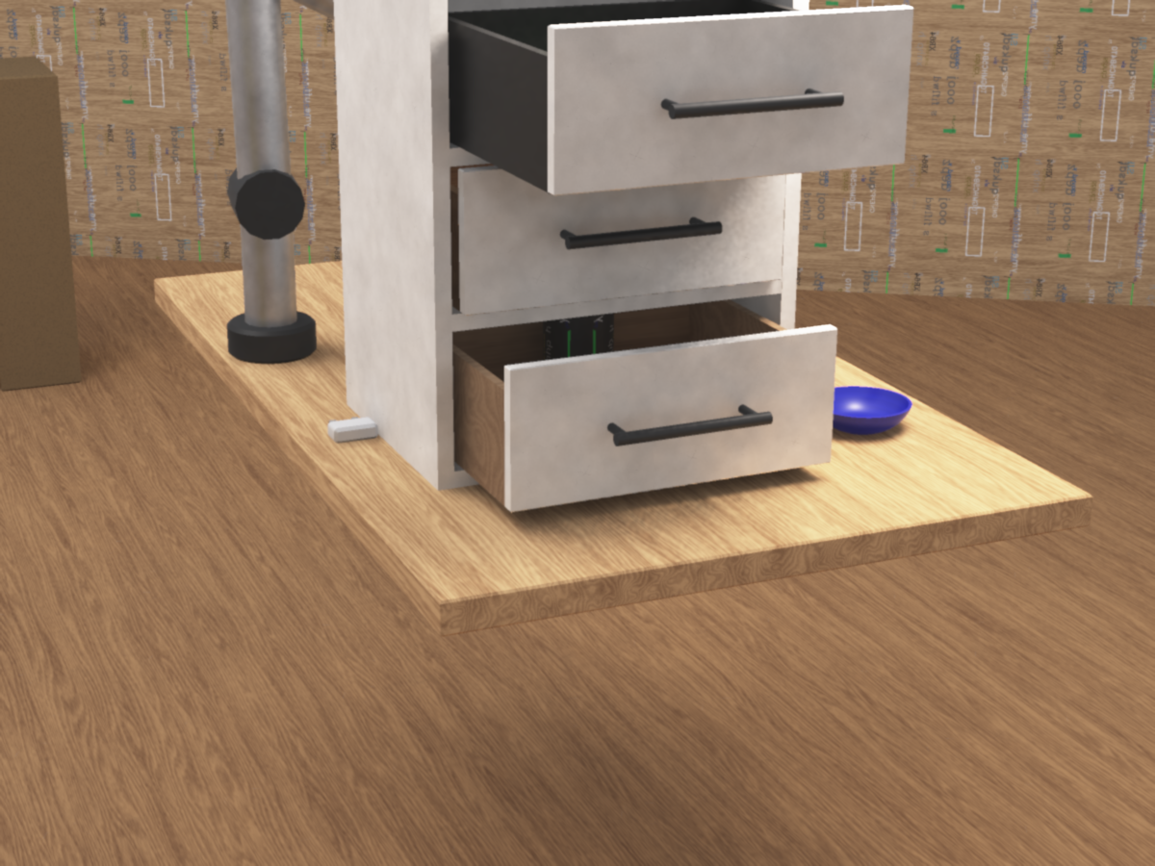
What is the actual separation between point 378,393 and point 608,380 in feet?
0.977

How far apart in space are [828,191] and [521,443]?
316.7 centimetres

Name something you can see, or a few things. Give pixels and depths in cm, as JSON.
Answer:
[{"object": "charger", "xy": [352, 429], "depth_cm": 187.0}]

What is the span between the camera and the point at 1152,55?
449.3 cm

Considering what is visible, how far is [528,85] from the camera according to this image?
59.83 inches

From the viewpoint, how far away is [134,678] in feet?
9.281

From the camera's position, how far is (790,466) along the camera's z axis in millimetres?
1768

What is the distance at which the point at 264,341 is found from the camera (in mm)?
2087

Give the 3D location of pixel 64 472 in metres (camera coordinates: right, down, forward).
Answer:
(-0.906, 0.071, 3.597)

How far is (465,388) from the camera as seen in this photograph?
1.734 m

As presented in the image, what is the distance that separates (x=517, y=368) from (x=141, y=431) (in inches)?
90.95

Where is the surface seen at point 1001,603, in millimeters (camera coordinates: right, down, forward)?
(644, 259, 3089)

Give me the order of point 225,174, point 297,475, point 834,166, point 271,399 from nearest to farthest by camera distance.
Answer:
point 834,166, point 271,399, point 297,475, point 225,174

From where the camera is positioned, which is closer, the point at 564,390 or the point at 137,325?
the point at 564,390

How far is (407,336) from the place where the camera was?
1780mm

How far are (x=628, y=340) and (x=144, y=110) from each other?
3208mm

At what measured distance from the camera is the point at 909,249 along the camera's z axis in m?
4.719

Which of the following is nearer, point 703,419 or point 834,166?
point 834,166
